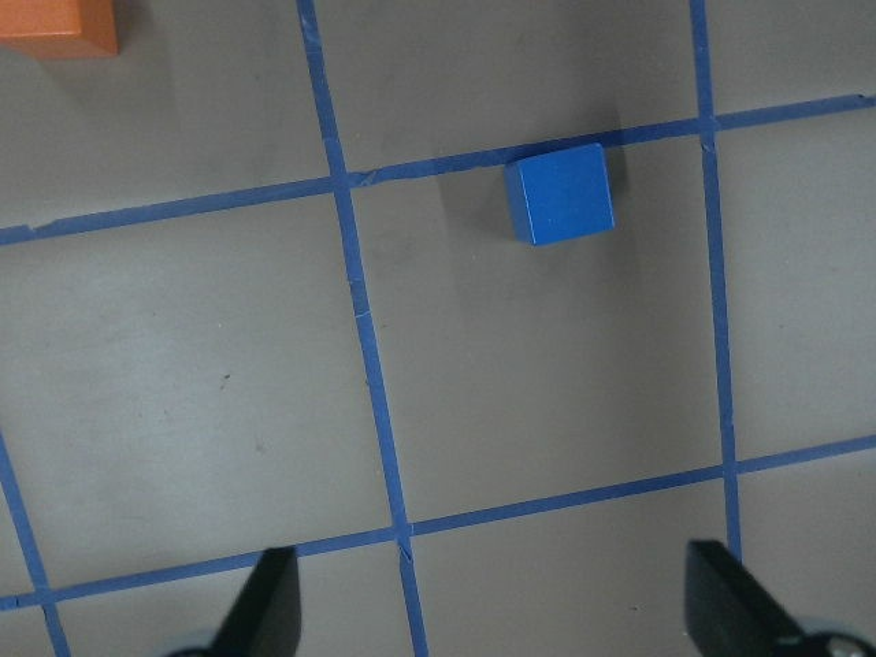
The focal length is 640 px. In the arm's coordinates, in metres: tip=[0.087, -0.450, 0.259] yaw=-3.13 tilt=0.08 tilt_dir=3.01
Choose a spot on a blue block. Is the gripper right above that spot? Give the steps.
Blue block: pixel (557, 190)
Going straight down, the gripper lands at: (427, 367)
Gap right in the image ≈ 0.074 m
Gap up in the image ≈ 0.109 m
Image right, in the arm's axes = (cos(yaw), sin(yaw)) = (cos(-3.13), sin(-3.13)) = (-1.000, -0.012)
Image up, in the arm's axes = (-sin(yaw), cos(yaw)) = (0.012, -1.000)
Move = gap right · image right + gap up · image up = 0.074 · (-1.000, -0.012) + 0.109 · (0.012, -1.000) = (-0.073, -0.110) m
New position = tip + move = (0.087, -0.450) + (-0.073, -0.110) = (0.014, -0.560) m
Length of the move = √((-0.073)² + (-0.110)²) = 0.132 m
Lined up (within 0.02 m)? 0.132 ≥ 0.02, so no
